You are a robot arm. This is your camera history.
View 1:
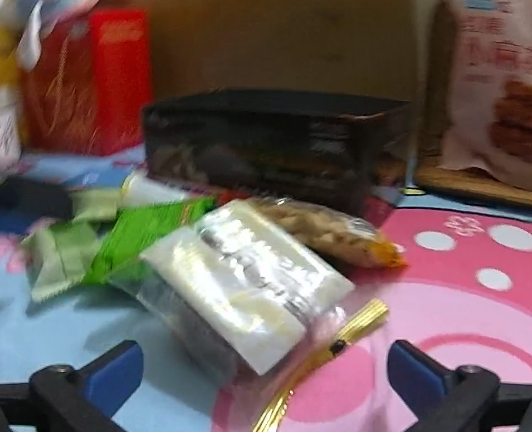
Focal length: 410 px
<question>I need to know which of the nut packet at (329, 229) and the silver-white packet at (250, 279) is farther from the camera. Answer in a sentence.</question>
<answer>Seen from the camera, of the nut packet at (329, 229) and the silver-white packet at (250, 279) the further one is the nut packet.</answer>
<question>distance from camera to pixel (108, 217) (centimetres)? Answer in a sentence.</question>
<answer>The estimated depth of pixel (108, 217) from the camera is 30.2 cm.</answer>
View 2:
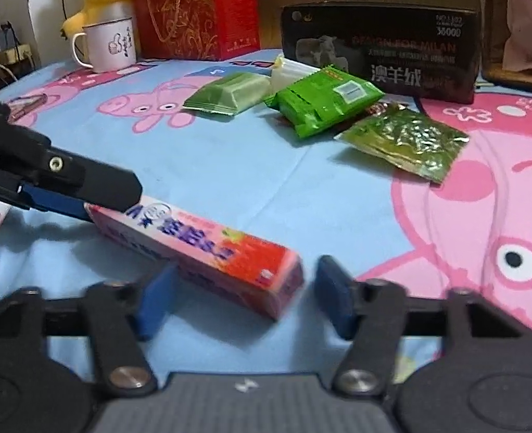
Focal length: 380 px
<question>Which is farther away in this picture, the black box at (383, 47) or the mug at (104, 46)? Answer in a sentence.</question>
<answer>In this photo, of the black box at (383, 47) and the mug at (104, 46), the more distant one is the mug.</answer>
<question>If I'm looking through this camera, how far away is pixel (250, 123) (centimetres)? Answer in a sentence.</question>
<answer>The distance from the camera to pixel (250, 123) comes out to 31.3 cm.</answer>
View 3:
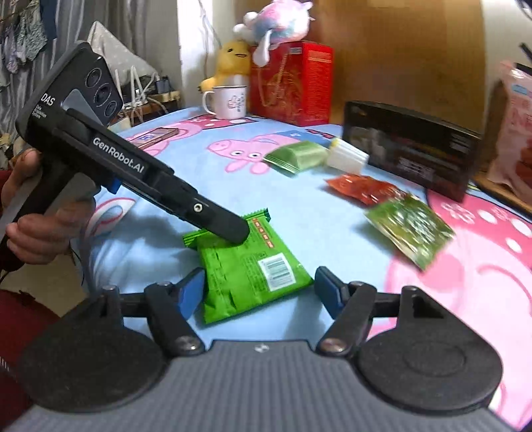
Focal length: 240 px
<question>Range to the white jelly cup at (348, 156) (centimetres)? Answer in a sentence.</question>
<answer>The white jelly cup at (348, 156) has a depth from the camera of 27.5 cm.</answer>
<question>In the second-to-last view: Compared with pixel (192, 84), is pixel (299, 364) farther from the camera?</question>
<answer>No</answer>
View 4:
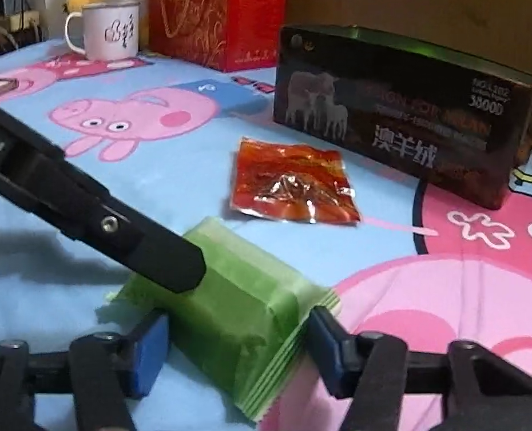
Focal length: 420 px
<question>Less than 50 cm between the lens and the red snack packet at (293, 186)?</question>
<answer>Yes</answer>
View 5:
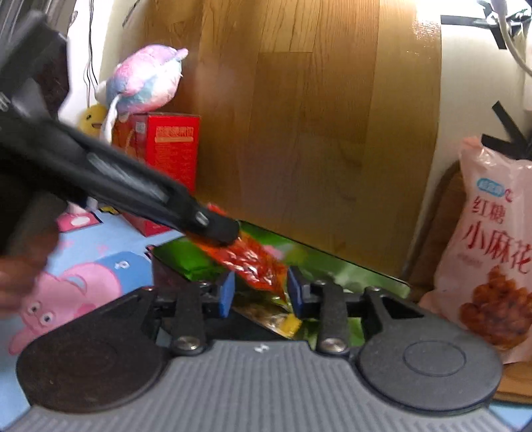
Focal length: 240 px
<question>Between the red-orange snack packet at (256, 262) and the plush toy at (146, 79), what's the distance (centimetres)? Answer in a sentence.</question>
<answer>A string stretched from the red-orange snack packet at (256, 262) to the plush toy at (146, 79) would measure 36.7 cm.</answer>
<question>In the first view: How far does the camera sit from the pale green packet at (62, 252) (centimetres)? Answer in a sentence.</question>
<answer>From where the picture was taken, the pale green packet at (62, 252) is about 23.9 cm away.</answer>
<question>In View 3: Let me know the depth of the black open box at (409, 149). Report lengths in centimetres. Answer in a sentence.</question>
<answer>The distance from the camera to the black open box at (409, 149) comes out to 26.7 cm.</answer>
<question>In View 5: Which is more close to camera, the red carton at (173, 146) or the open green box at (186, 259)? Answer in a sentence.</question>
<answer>Of the open green box at (186, 259) and the red carton at (173, 146), the one nearer the lens is the open green box.</answer>
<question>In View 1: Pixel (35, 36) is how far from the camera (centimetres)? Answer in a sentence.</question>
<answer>Pixel (35, 36) lies at roughly 45.8 cm from the camera.</answer>
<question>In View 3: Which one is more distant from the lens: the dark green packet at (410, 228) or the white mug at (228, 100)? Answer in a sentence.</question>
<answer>As for the dark green packet at (410, 228) and the white mug at (228, 100), the farther away is the white mug.</answer>
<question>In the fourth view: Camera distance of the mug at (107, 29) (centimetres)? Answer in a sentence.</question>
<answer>The mug at (107, 29) has a depth from the camera of 53.5 cm.</answer>
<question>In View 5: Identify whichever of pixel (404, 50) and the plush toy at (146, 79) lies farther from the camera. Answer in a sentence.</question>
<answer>Ranking pixel (404, 50) and the plush toy at (146, 79) by depth, the farther comes out as the plush toy at (146, 79).</answer>
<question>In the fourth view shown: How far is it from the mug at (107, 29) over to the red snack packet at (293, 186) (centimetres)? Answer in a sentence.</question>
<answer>The segment joining the mug at (107, 29) and the red snack packet at (293, 186) has a length of 44.8 cm.</answer>
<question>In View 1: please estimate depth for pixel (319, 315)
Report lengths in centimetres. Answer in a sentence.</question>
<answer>The depth of pixel (319, 315) is 17.3 cm.</answer>
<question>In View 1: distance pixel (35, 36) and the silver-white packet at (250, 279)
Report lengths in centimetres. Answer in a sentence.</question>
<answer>Measured in 3D, the distance from pixel (35, 36) to the silver-white packet at (250, 279) is 49.2 cm.</answer>
